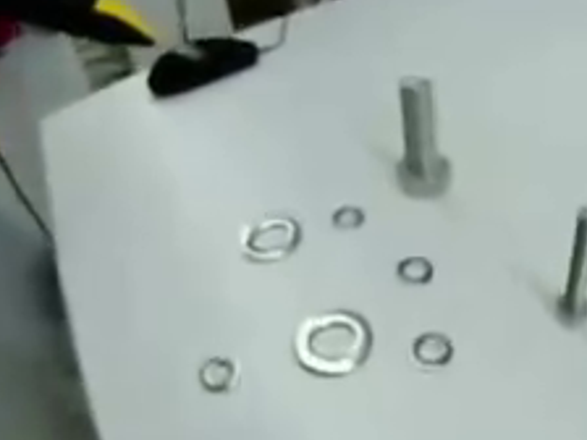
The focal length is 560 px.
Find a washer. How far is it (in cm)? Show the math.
Pixel: (336, 339)
Endpoints: (294, 344), (370, 344)
Span in pixels = 370 - 294 = 76 px
Physical span ≈ 3.5 cm
Distance = focal length * physical span / span in pixels = 560 * 3.5 / 76 = 25.8 cm
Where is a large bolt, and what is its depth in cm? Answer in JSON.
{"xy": [423, 174], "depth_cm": 31.3}
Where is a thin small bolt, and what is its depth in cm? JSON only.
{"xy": [575, 305], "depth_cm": 22.7}
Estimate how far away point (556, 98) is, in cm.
38.2
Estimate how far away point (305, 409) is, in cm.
22.3
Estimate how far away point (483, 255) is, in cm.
27.3
